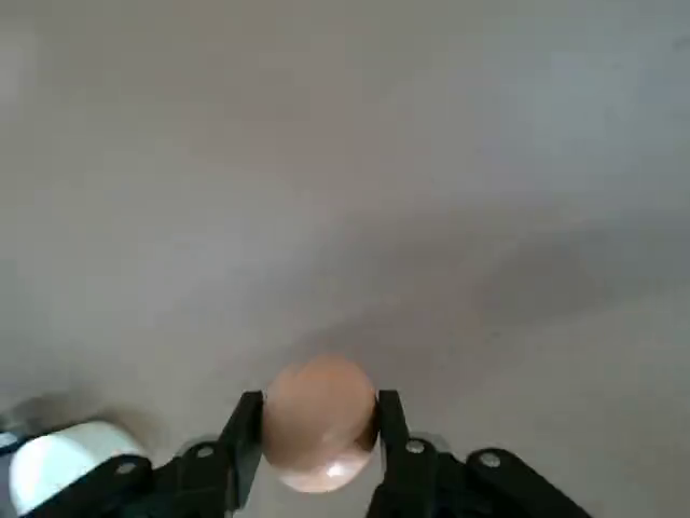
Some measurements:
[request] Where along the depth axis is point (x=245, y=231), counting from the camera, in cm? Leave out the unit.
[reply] 30.0
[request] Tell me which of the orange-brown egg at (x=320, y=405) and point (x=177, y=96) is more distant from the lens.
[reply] point (x=177, y=96)
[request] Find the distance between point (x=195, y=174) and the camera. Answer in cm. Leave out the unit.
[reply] 30.5
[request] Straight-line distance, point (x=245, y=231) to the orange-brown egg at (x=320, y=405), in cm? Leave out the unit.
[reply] 19.2
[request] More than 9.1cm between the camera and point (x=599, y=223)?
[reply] Yes
